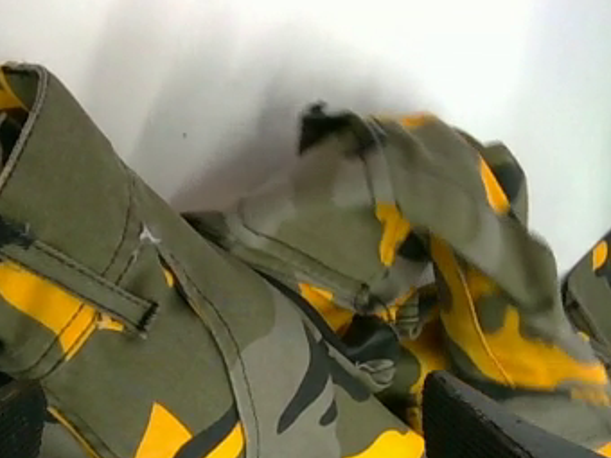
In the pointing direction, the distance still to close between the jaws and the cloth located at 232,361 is 6.0 cm.
